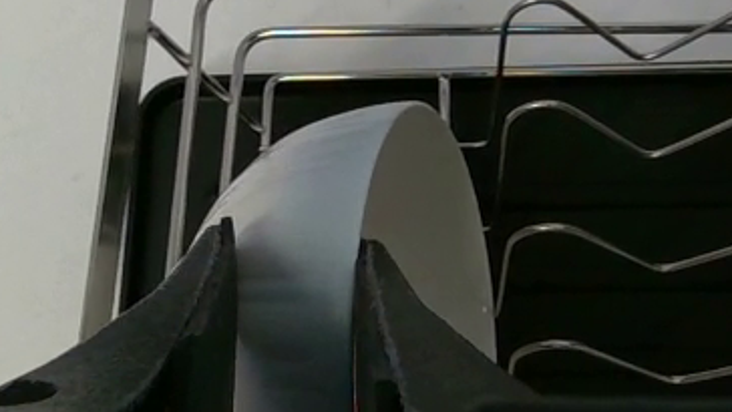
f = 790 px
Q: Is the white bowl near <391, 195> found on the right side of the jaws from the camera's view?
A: yes
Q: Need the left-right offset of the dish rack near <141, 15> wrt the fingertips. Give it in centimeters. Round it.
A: 5 centimeters to the left.
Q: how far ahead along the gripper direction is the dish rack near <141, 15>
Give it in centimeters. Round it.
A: Roughly 8 centimeters ahead of the tips.
